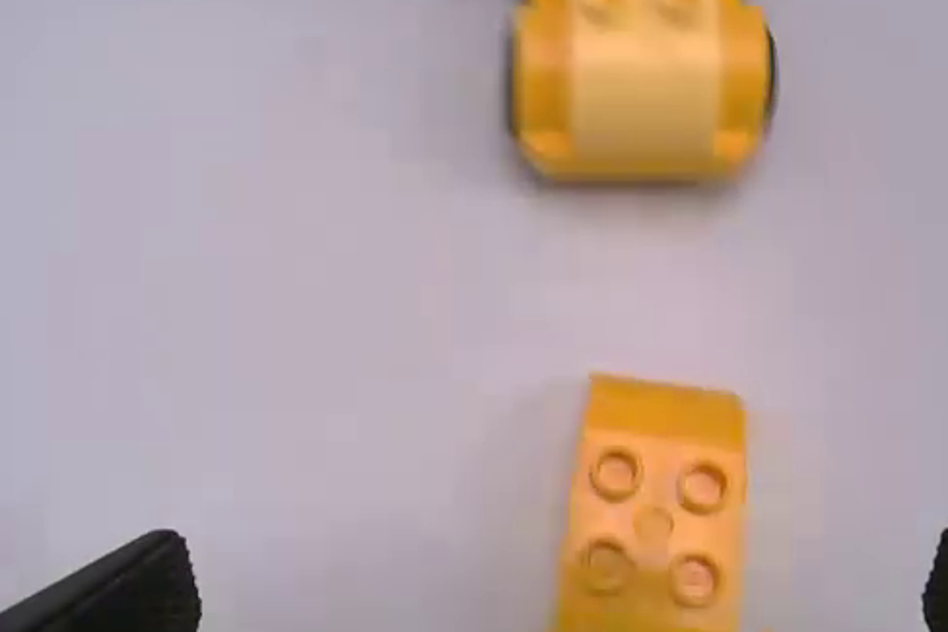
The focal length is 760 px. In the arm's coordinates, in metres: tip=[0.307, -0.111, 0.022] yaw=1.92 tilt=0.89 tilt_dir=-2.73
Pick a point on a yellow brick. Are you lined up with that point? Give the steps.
Yellow brick: at (647, 551)
Going straight down, the gripper lands at: (584, 588)
Gap right in the image ≈ 0.011 m
Gap up in the image ≈ 0.007 m
Image right, in the arm's axes = (cos(yaw), sin(yaw)) = (cos(1.92), sin(1.92)) = (-0.342, 0.940)
Image up, in the arm's axes = (-sin(yaw), cos(yaw)) = (-0.940, -0.342)
Move = gap right × image right + gap up × image up = 0.011 × (-0.342, 0.940) + 0.007 × (-0.940, -0.342) = (-0.010, 0.008) m
Target = tip + move = (0.307, -0.111) + (-0.010, 0.008) = (0.297, -0.103) m
Distance to move = √((-0.010)² + 0.008²) = 0.013 m
Lined up (within 0.02 m)? 0.013 < 0.02, so yes
